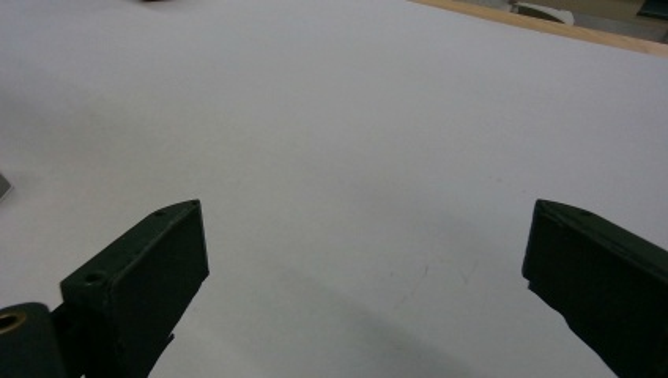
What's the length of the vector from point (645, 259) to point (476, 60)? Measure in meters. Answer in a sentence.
Going straight from point (645, 259) to point (476, 60) covers 0.277 m.
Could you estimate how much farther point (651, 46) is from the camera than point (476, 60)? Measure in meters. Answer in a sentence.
The depth gap between point (476, 60) and the farther point (651, 46) is 0.060 m.
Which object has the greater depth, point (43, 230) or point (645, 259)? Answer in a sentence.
Comparing point (645, 259) and point (43, 230), the more distant object is point (43, 230).
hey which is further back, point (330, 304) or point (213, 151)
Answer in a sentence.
Depth comparison of point (330, 304) and point (213, 151): the farther is point (213, 151).
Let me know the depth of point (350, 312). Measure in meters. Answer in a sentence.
The estimated depth of point (350, 312) from the camera is 0.148 m.
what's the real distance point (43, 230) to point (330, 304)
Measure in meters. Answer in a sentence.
The segment joining point (43, 230) and point (330, 304) has a length of 0.154 m.
